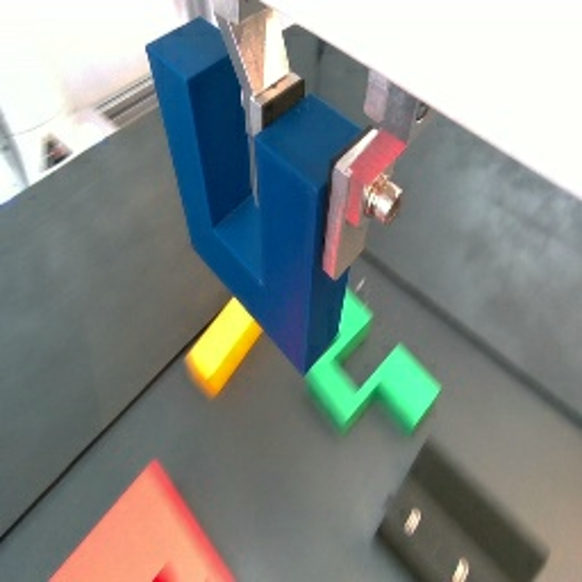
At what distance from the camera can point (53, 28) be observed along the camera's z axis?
67.9cm

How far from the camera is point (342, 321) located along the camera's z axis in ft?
1.448

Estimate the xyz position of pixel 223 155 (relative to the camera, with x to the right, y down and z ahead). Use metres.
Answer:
(-0.031, -0.054, 0.184)

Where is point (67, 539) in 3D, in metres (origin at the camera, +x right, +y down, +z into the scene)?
(-0.218, 0.186, 0.354)

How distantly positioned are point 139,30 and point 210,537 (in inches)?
32.55

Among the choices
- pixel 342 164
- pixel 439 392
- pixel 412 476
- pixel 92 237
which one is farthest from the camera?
pixel 439 392

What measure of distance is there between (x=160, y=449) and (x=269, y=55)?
1.174 ft

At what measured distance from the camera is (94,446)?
399 millimetres

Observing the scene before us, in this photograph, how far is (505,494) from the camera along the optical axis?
14.50 inches

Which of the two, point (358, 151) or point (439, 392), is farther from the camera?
point (439, 392)

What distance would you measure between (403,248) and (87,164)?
1.330 ft

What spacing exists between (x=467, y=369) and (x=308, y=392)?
20.0 centimetres

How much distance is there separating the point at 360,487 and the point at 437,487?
7.7cm

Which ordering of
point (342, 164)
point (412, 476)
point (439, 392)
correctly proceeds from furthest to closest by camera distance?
1. point (439, 392)
2. point (412, 476)
3. point (342, 164)

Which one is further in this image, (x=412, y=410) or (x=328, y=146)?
(x=412, y=410)

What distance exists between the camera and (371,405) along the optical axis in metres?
0.419

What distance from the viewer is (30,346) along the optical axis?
14.36 inches

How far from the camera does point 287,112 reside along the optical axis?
13.9 centimetres

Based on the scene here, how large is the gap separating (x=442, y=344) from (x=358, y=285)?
12.5cm

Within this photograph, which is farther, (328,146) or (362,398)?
(362,398)

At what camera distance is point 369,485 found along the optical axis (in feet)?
1.231

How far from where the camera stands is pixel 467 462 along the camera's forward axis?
1.263ft

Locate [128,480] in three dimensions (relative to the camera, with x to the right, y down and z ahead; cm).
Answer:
(-16.8, 15.2, 38.1)
